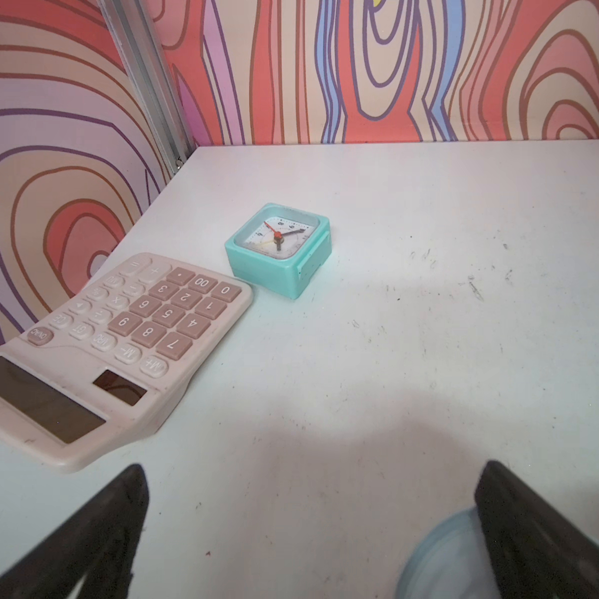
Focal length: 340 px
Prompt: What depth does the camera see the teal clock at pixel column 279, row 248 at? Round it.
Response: Around 24 centimetres.

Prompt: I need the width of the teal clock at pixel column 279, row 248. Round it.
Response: Somewhere near 7 centimetres.

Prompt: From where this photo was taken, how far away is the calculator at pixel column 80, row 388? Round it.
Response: Close to 18 centimetres.

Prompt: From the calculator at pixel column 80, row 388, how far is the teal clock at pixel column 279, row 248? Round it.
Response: approx 14 centimetres

